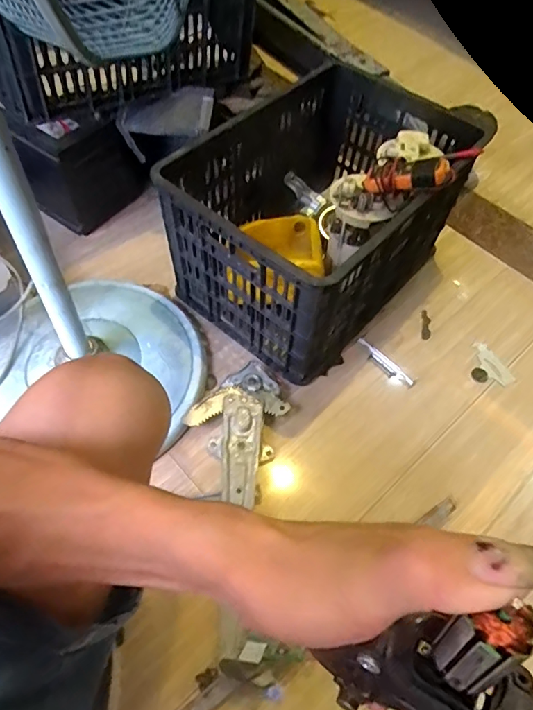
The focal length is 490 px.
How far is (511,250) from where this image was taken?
1.031m

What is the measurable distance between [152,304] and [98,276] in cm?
15.1

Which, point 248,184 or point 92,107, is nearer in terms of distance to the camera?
point 92,107

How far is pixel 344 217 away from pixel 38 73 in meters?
0.502

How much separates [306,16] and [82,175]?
2.558 feet

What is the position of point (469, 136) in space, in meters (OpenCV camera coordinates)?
(0.361, -0.390, 0.864)

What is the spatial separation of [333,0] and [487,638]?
74.83 inches

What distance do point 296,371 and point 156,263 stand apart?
37.0 centimetres

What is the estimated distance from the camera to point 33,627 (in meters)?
0.290

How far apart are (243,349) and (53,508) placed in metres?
0.632

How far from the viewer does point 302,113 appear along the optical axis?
35.33 inches

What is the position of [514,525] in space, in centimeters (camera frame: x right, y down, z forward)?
(36.8, 25.3, 72.0)

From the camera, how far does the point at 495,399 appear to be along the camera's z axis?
831mm

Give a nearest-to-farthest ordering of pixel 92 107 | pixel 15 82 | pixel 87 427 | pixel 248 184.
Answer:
pixel 87 427, pixel 15 82, pixel 92 107, pixel 248 184

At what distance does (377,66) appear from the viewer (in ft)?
4.008

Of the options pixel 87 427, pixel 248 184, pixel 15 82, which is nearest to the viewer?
pixel 87 427

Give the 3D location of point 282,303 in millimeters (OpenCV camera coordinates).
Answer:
(23, -75, 704)

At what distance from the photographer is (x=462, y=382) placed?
0.847 m

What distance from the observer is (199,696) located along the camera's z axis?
58.0 centimetres

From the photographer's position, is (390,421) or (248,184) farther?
(248,184)

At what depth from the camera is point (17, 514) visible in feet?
0.765

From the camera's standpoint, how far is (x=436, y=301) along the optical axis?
3.096 feet
